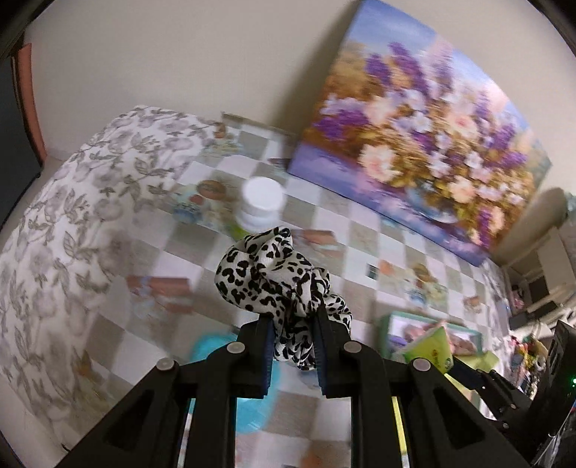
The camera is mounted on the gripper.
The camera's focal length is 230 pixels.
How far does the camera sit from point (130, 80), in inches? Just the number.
16.3
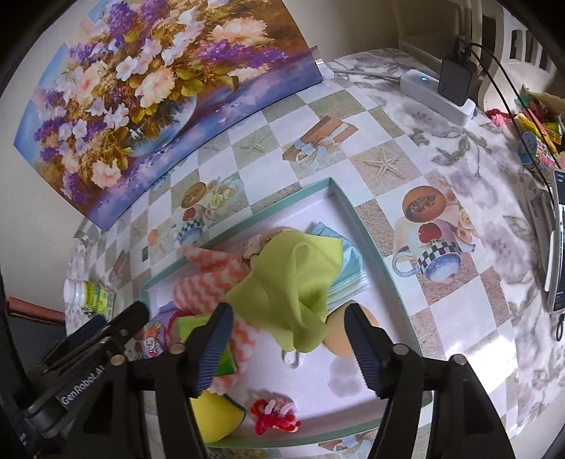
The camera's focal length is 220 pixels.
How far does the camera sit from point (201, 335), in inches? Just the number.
3.2
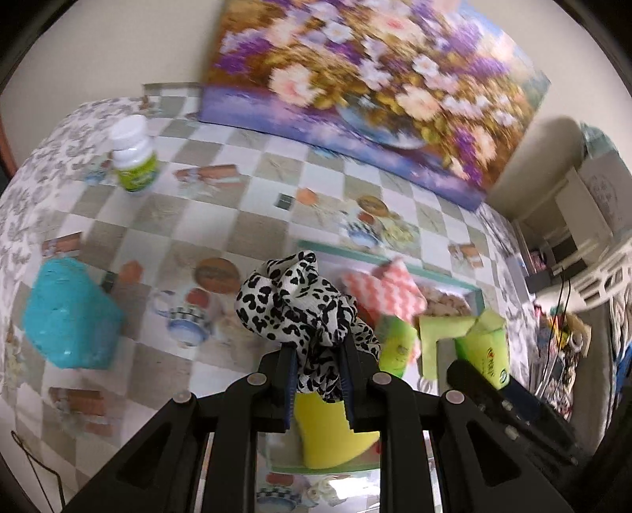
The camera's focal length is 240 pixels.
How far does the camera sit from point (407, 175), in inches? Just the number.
15.9
